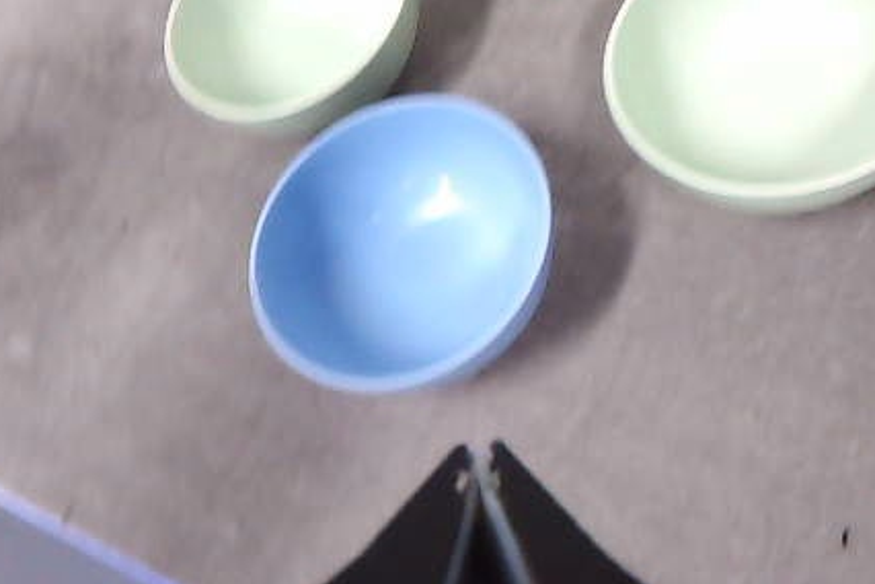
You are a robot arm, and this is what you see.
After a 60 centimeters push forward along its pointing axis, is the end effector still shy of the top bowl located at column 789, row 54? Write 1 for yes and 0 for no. 0
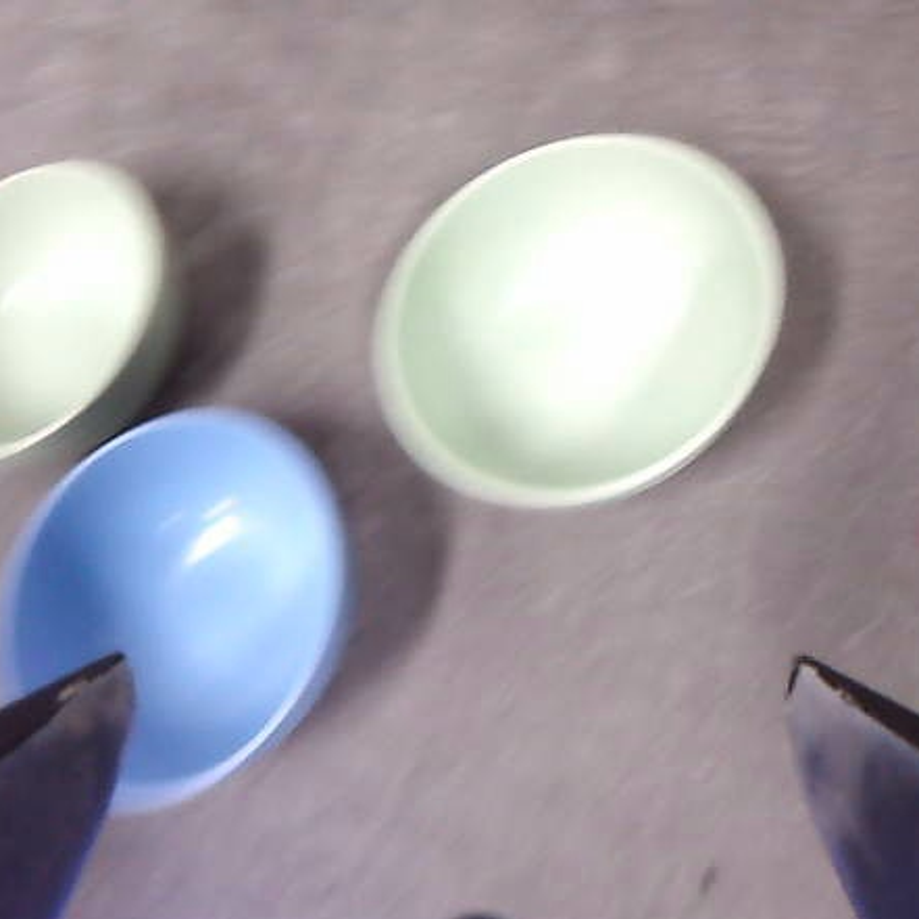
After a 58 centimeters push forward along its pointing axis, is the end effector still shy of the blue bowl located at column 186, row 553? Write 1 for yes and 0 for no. 0
